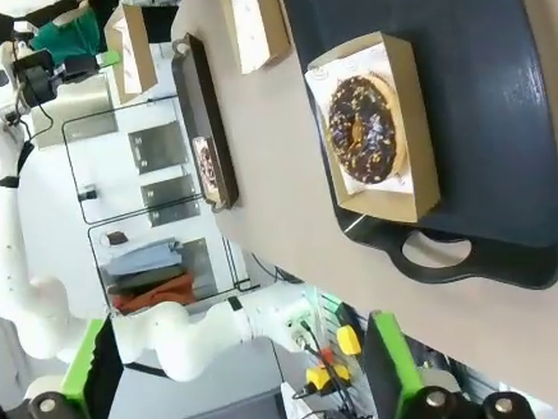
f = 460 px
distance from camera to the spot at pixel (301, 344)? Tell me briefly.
From the lens, the spot at pixel (301, 344) is about 109.2 cm away.
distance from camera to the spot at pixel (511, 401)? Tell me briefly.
From the lens, the spot at pixel (511, 401) is about 9.4 cm away.
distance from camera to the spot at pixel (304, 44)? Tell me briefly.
From the lens, the spot at pixel (304, 44) is about 45.7 cm away.
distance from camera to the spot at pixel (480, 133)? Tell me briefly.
From the lens, the spot at pixel (480, 133) is about 29.7 cm away.
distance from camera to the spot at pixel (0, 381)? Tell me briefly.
From the lens, the spot at pixel (0, 381) is about 327.8 cm away.
